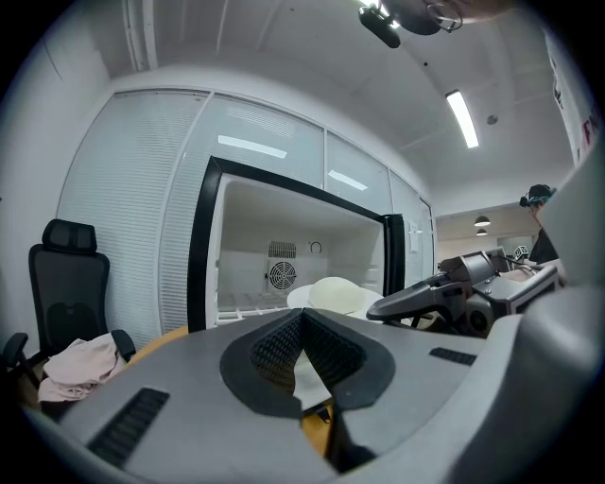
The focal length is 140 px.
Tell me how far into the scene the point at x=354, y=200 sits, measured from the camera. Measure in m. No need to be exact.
Looks like 1.27 m.
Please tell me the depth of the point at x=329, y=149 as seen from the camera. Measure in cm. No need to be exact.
Approximately 120 cm.
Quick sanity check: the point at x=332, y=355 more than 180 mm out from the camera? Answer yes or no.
no
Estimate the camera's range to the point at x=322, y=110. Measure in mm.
That's 1246 mm.
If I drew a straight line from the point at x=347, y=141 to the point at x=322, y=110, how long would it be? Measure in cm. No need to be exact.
Roughly 45 cm.
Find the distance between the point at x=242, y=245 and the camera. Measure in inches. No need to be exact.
Depth: 14 in.
